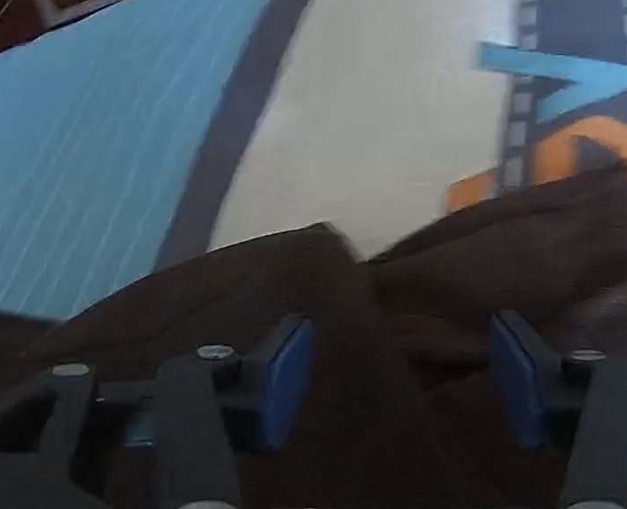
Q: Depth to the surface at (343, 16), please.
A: That's 35.0cm.
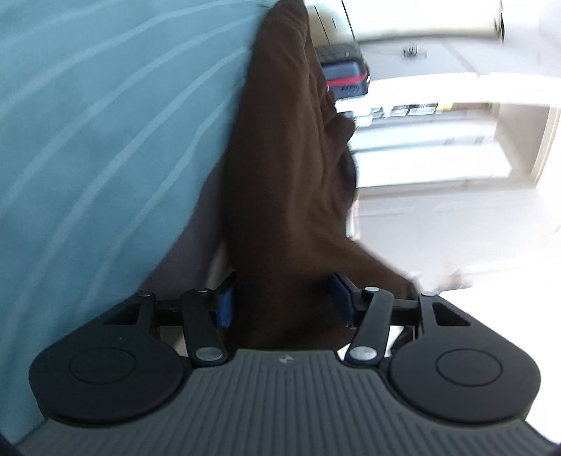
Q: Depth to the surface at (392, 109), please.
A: That's 146.7cm.
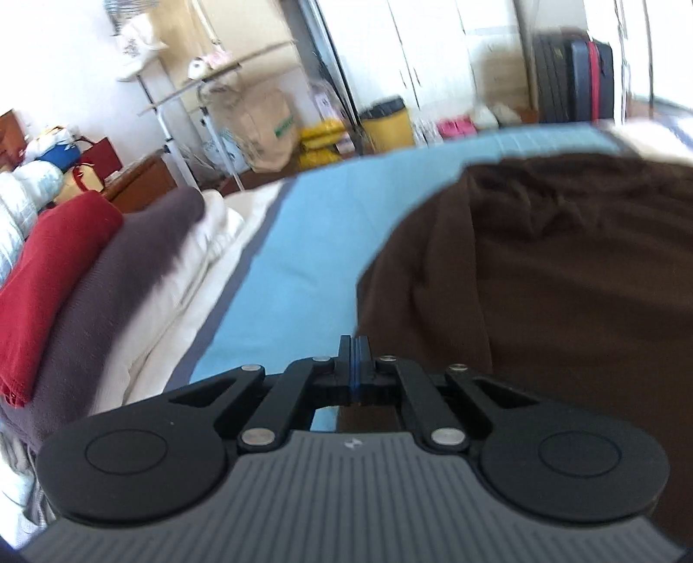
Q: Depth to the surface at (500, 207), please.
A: That's 25.4cm.
